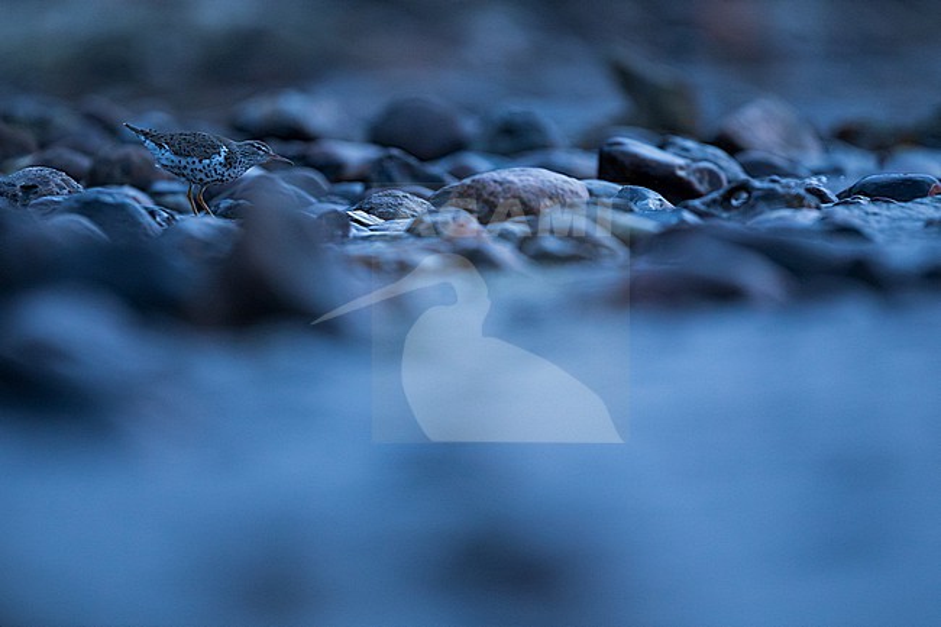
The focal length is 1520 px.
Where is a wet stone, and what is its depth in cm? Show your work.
Location: (760, 197)
Opposite edges: (681, 206), (828, 191)
Span in the image = √((828 − 681)² + (206 − 191)²) = 148 px
Actual span ≈ 15.1 cm
Distance from the camera = focal length × actual span ÷ span in the image = 1520 × 15.1 ÷ 148 = 155.1 cm
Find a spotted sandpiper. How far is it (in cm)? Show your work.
Location: (204, 158)
Opposite edges: (125, 125), (290, 162)
Span in the image = √((290 − 125)² + (162 − 125)²) = 169 px
Actual span ≈ 18.8 cm
Distance from the camera = focal length × actual span ÷ span in the image = 1520 × 18.8 ÷ 169 = 169.1 cm
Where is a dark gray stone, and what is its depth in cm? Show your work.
Location: (513, 193)
Opposite edges: (432, 197), (587, 188)
Span in the image = √((587 − 432)² + (197 − 188)²) = 155 px
Actual span ≈ 15.6 cm
Distance from the camera = focal length × actual span ÷ span in the image = 1520 × 15.6 ÷ 155 = 153.0 cm
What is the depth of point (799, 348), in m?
1.100
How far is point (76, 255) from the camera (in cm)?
111.1
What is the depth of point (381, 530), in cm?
98.9
